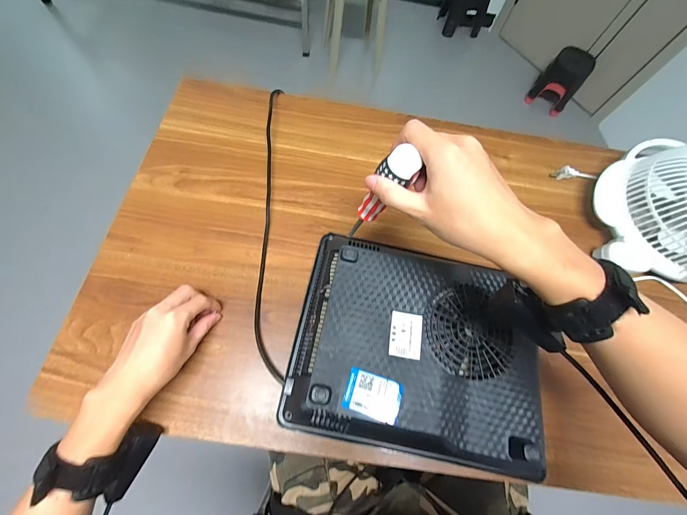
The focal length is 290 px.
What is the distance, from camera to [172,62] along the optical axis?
5.320ft

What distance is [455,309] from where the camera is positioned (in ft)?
1.310

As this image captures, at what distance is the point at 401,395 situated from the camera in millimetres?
348

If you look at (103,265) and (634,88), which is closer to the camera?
(103,265)

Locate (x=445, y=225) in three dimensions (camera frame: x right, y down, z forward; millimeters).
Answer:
(85, -26, 243)

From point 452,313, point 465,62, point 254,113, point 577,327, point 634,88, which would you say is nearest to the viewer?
point 577,327

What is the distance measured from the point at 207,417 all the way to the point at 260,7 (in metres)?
2.123

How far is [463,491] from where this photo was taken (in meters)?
0.518

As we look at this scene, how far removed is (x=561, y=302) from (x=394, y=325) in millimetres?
196

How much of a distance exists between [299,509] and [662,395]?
505 mm

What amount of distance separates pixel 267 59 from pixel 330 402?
2.043 metres

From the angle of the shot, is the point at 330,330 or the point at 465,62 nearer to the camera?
the point at 330,330

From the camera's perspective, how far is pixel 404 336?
1.239ft

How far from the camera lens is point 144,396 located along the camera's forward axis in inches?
12.25

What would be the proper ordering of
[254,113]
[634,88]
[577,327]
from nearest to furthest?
[577,327] → [254,113] → [634,88]

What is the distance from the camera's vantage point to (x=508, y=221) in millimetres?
226

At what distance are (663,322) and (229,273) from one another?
46.3 centimetres

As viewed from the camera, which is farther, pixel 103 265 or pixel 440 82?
pixel 440 82

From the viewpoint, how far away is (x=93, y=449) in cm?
27.8

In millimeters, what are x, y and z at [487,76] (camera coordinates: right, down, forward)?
(974, -1223, 1979)

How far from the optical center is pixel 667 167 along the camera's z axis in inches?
18.87

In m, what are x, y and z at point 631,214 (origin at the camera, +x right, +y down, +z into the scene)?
(0.481, -0.072, 0.490)

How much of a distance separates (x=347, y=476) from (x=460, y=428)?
258mm
